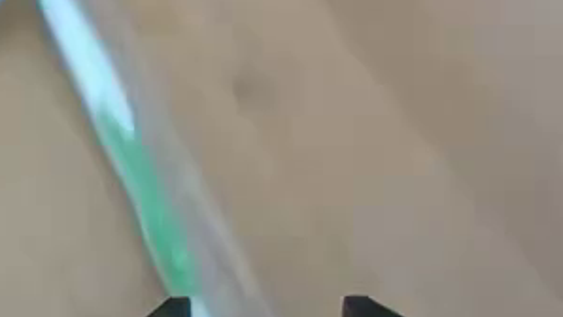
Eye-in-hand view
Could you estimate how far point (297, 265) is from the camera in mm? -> 178
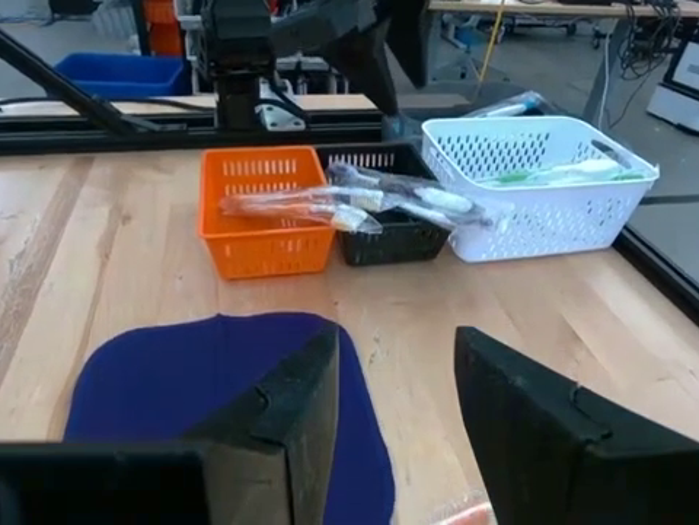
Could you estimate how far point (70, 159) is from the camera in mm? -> 550
